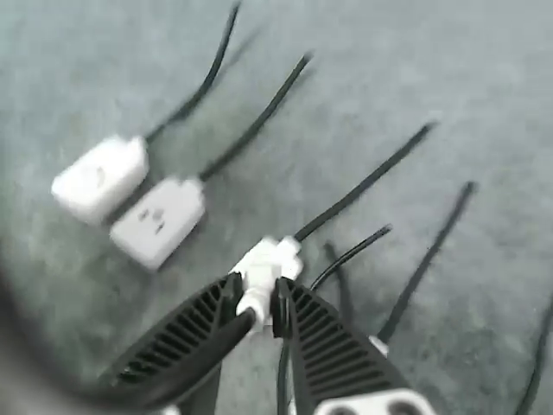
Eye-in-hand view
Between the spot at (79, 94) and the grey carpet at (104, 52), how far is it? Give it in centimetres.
around 4.2 cm

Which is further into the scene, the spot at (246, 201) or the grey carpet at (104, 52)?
the grey carpet at (104, 52)

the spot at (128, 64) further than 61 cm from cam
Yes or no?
no

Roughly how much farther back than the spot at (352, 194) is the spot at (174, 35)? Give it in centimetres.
around 5.0 cm

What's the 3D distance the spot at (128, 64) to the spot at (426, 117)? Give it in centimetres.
around 22.3 cm

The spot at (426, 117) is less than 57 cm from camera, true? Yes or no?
yes

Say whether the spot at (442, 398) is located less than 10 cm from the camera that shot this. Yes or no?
no

